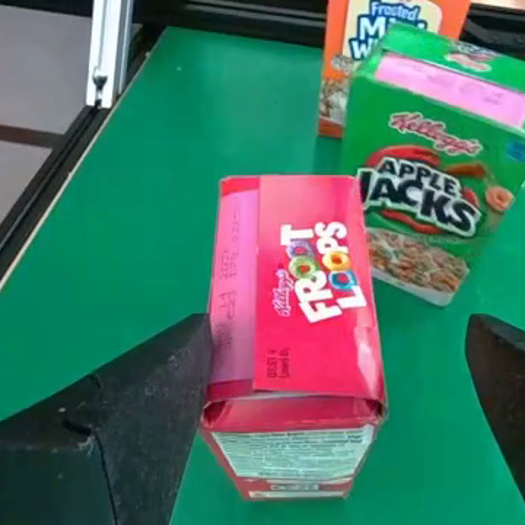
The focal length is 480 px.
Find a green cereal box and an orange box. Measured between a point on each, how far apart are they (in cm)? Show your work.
Green cereal box: at (455, 108), depth ≈ 16.1 cm
Orange box: at (344, 43), depth ≈ 26.5 cm
Gap in the image plane ≈ 7.6 cm
Depth gap = 26.5 - 16.1 = 10.4 cm
Total distance = √(gap in the image plane² + depth gap²) = √(7.6² + 10.4²) = 12.9 cm
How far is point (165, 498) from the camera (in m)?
0.081
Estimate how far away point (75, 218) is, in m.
0.275
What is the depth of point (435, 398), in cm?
22.5
